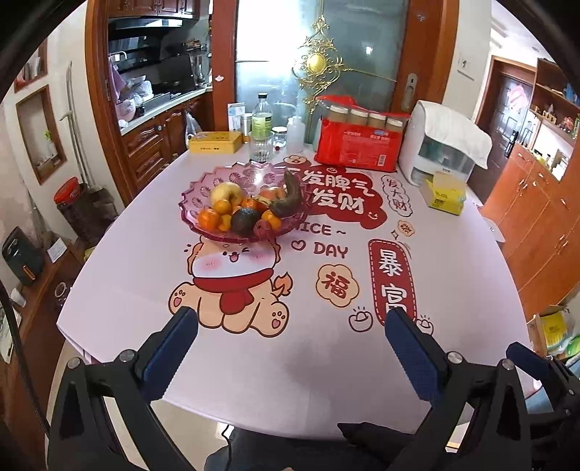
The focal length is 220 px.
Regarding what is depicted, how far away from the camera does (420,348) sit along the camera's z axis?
0.073 metres

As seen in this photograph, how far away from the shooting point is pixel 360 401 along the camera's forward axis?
0.257 m

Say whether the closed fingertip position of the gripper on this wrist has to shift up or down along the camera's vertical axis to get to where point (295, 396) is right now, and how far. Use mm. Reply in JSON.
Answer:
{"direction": "down", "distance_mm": 178}

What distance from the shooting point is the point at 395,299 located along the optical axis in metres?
0.379

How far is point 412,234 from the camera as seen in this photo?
50.4 cm

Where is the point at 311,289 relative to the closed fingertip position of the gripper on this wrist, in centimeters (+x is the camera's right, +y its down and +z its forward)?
(4.0, 4.2, 25.5)

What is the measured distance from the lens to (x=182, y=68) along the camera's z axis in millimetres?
1455

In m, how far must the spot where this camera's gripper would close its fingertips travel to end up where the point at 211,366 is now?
0.238

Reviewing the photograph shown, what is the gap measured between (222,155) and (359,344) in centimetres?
69.5

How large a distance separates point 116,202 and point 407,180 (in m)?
1.687

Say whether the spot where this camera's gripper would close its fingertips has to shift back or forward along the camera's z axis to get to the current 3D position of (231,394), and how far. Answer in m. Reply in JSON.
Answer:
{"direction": "forward", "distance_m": 0.128}

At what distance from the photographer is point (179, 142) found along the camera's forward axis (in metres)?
1.661

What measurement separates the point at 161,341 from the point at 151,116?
69.80 inches

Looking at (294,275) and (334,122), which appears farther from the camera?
(334,122)

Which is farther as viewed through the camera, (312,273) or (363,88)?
(363,88)

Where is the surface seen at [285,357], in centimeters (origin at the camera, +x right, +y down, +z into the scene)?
(-0.5, 16.6, 30.3)

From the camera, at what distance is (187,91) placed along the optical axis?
1641 millimetres

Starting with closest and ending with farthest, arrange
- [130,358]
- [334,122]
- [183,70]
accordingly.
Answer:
[130,358], [334,122], [183,70]

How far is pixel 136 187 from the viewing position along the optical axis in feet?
4.089

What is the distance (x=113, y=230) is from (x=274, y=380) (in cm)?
51.7

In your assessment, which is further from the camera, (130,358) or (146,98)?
(146,98)

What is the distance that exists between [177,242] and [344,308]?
1.176 ft

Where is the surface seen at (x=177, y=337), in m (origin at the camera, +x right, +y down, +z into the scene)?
(-0.050, 0.041, 0.085)

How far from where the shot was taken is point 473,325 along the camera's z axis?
334mm

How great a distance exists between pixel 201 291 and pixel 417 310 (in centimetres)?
40.1

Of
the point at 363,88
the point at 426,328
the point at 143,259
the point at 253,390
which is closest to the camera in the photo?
the point at 253,390

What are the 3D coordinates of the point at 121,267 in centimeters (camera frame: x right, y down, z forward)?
(-35.6, 4.6, 37.7)
